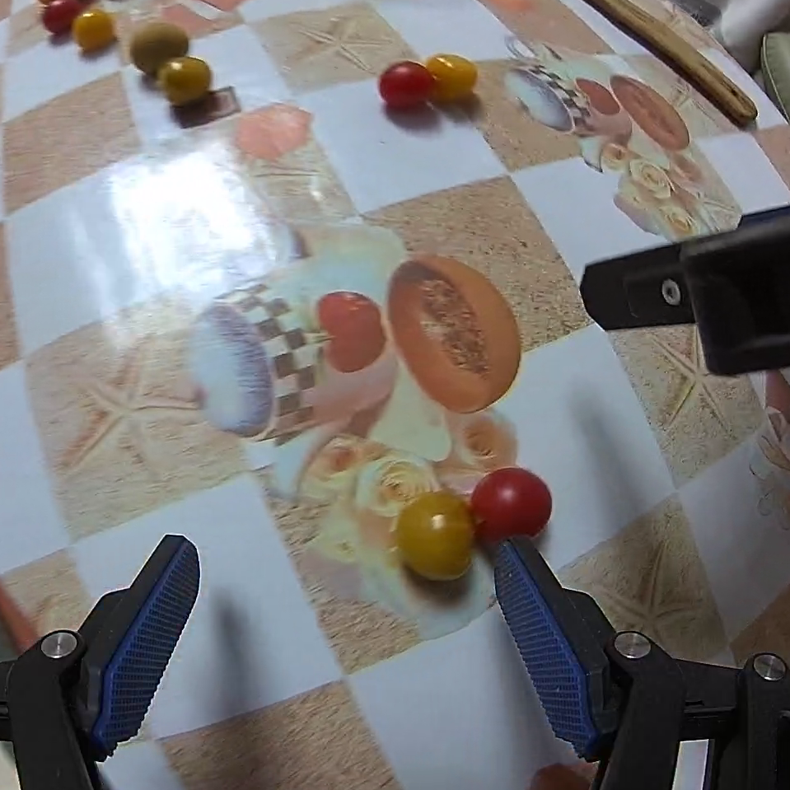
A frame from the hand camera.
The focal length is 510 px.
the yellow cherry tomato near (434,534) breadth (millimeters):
22
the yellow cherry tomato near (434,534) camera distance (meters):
0.125
